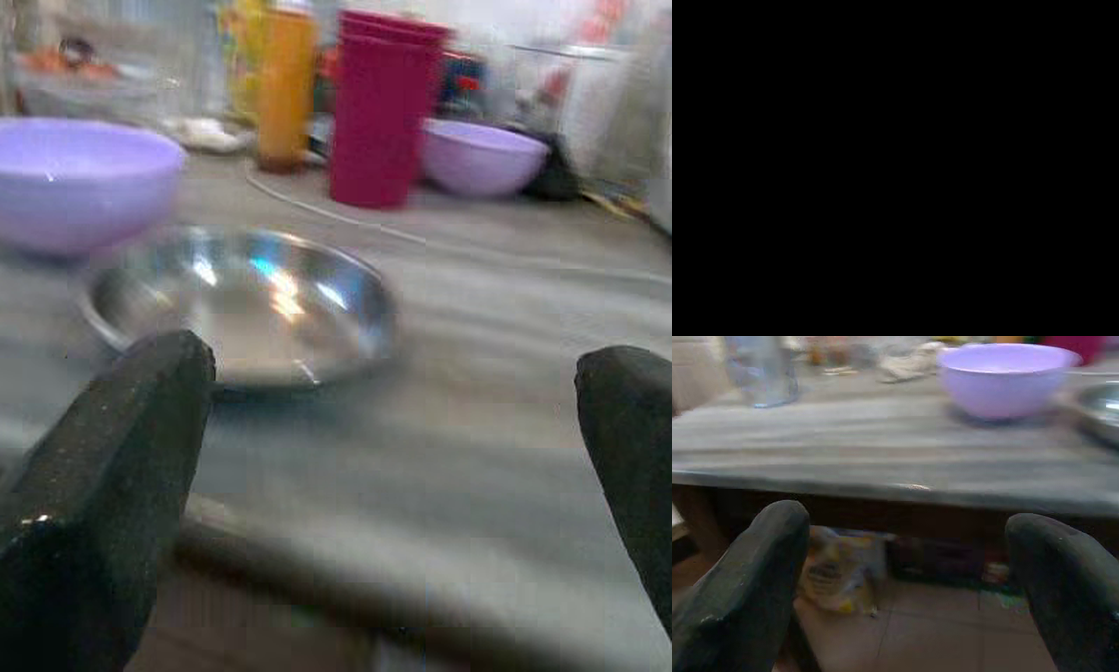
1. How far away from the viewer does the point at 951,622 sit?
It's about 92.4 centimeters away.
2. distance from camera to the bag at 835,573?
89.4 centimeters, roughly.
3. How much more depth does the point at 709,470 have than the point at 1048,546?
The point at 709,470 is 22.6 centimeters farther back.
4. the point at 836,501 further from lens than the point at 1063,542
Yes
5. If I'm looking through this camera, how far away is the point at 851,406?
That's 41.9 centimeters.
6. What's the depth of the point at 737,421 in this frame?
Roughly 40.8 centimeters from the viewpoint.
